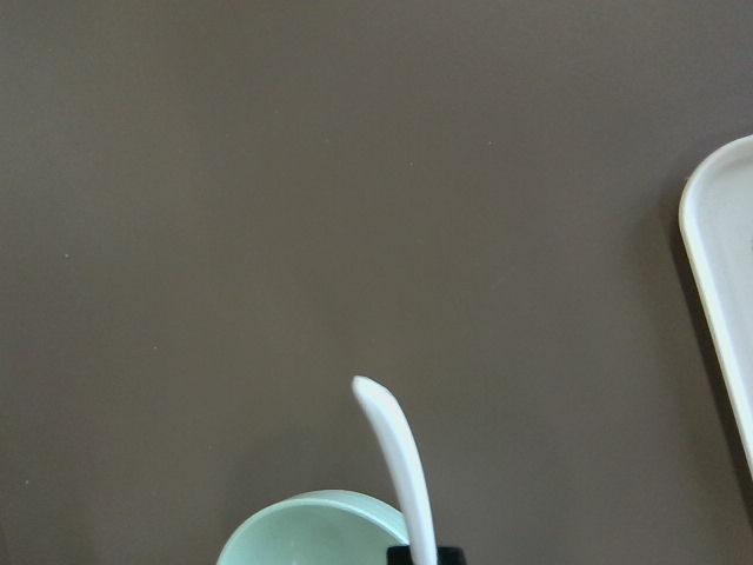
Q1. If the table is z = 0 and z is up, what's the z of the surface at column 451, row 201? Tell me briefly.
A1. Relative to the table, the height of the surface at column 451, row 201 is 0.0 cm.

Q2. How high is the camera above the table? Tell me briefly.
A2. The camera is 29.7 cm above the table.

